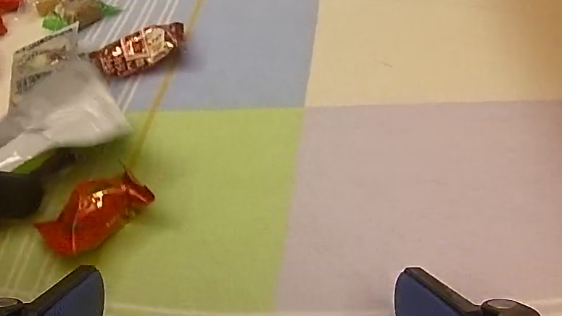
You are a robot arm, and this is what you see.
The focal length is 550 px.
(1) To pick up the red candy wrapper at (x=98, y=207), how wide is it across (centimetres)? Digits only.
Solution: 2.3
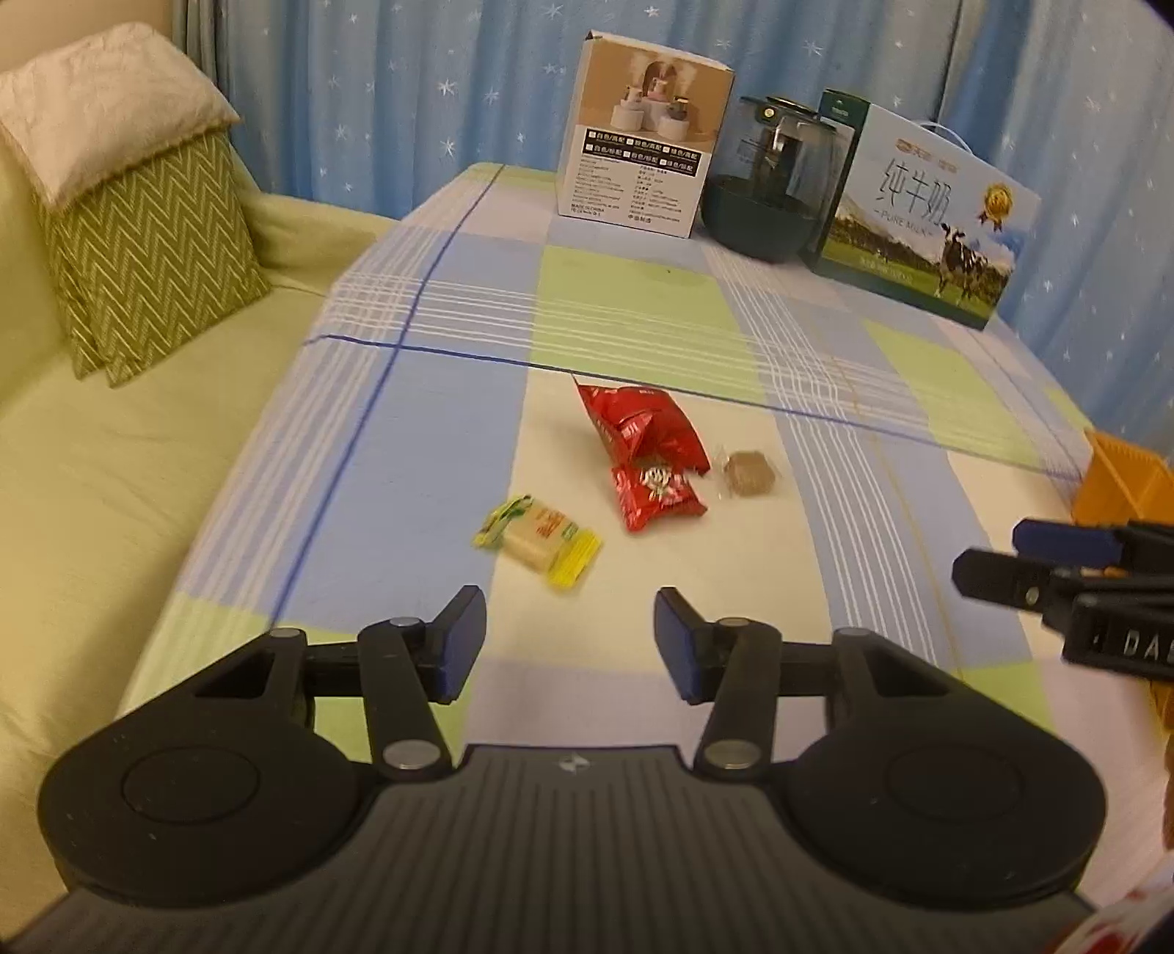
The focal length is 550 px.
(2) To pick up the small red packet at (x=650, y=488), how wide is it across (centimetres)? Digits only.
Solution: 3.2
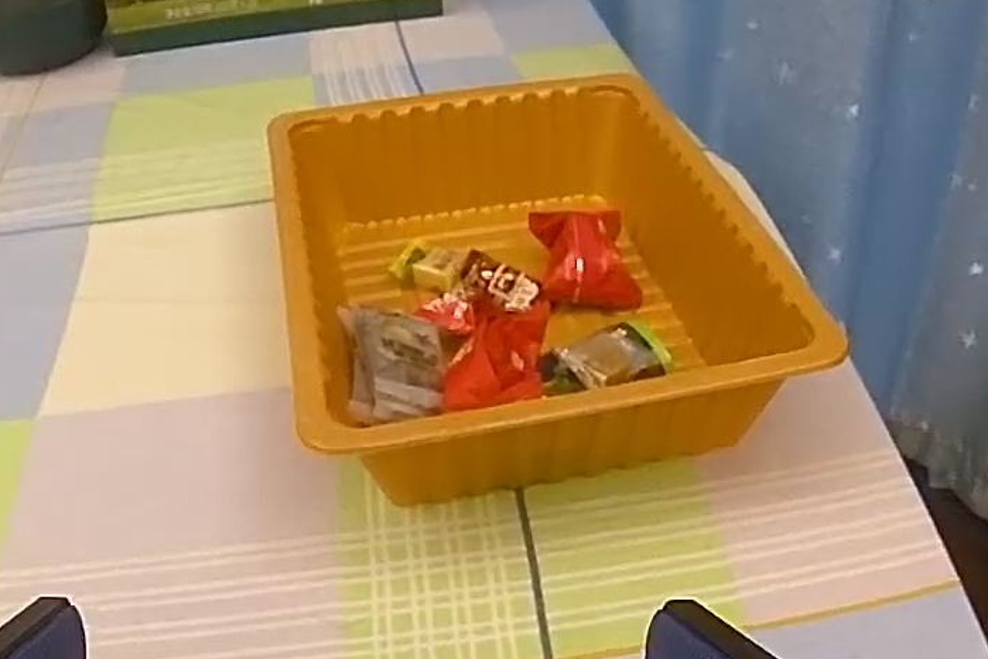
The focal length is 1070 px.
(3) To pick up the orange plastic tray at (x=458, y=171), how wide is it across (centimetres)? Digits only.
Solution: 21.9
